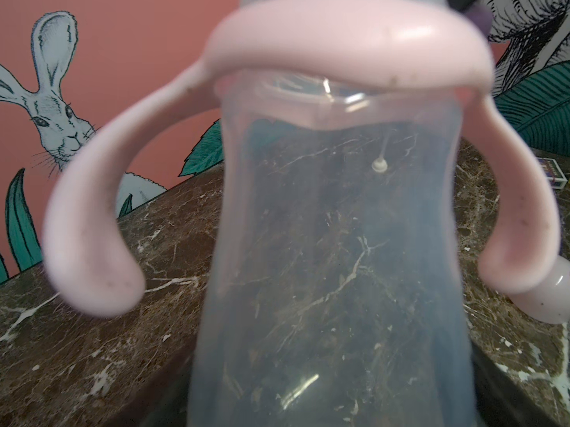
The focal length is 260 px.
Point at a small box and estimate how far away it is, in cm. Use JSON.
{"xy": [554, 171], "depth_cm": 43.8}
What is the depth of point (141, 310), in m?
0.325
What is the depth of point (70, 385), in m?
0.269
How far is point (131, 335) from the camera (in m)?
0.302
